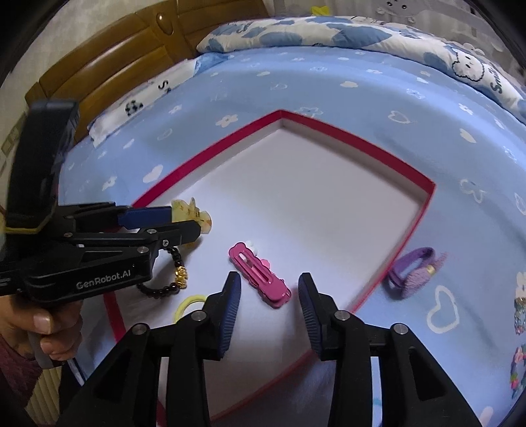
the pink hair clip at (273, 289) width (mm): 19
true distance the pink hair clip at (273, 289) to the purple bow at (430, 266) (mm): 113
